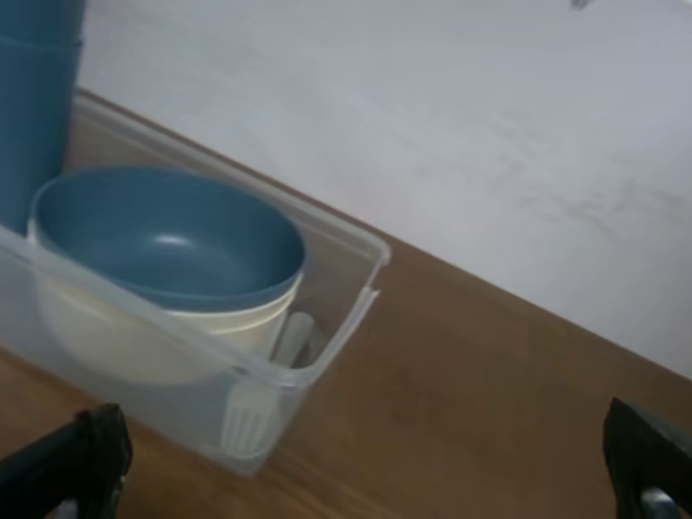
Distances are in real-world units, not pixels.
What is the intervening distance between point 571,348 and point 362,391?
1.033 feet

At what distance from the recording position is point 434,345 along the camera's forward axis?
0.46m

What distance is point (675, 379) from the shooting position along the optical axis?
58.0 cm

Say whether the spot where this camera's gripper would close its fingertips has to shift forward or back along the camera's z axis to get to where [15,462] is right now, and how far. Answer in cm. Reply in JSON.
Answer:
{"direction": "back", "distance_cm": 2.5}

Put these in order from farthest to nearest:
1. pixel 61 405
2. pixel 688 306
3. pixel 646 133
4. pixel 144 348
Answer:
pixel 688 306, pixel 646 133, pixel 61 405, pixel 144 348

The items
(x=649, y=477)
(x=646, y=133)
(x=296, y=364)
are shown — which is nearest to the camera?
(x=649, y=477)

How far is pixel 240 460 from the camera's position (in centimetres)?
26.5

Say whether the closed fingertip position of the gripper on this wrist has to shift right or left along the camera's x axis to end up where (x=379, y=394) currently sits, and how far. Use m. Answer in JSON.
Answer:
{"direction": "right", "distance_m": 0.026}

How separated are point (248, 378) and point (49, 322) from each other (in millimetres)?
123

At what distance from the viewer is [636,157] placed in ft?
1.71

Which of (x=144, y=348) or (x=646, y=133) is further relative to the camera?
(x=646, y=133)

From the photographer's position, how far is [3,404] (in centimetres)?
26.3

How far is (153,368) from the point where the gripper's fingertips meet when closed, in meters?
0.18

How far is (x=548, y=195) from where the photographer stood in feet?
1.85

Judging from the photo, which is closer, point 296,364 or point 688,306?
point 296,364

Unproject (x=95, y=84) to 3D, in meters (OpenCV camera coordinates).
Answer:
(-0.371, -0.261, 0.697)

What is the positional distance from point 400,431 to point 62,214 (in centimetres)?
27.8

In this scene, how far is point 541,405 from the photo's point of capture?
0.43m

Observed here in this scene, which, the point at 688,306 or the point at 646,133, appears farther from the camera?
the point at 688,306

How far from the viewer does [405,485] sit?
309 millimetres

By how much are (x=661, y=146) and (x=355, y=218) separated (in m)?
0.37

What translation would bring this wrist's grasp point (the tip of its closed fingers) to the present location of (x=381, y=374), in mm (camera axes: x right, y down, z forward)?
(28, 62, 299)

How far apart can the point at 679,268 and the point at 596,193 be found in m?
0.14

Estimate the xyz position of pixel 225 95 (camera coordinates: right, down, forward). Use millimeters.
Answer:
(-164, -224, 640)

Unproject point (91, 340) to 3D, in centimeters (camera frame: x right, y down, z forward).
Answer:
(-13.6, 4.4, 25.2)

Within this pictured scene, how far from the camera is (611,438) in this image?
0.09 meters

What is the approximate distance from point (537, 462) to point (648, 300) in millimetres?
326
